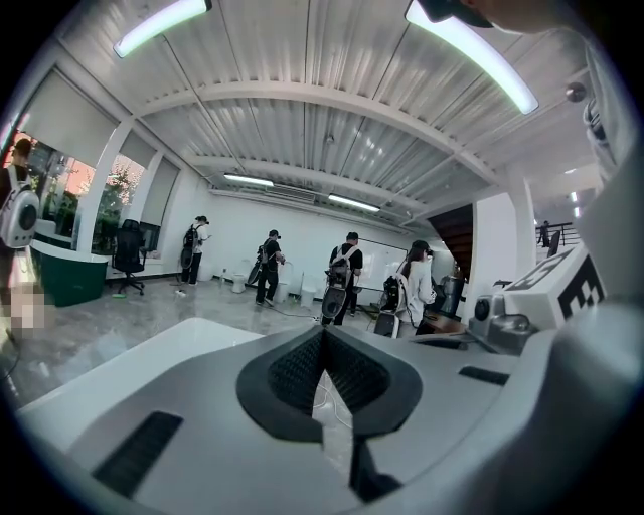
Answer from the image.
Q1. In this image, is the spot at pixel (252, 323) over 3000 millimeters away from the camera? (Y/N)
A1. N.

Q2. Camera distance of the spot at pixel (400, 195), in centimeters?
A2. Roughly 293.3 centimeters.

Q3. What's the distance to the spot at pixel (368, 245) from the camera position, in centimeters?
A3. I'd say 277.8 centimeters.

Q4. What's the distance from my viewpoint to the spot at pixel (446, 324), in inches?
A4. Roughly 50.8 inches.

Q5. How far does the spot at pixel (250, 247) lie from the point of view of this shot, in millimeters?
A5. Maybe 4017 millimeters.

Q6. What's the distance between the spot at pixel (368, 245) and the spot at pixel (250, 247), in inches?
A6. Close to 123.4 inches.

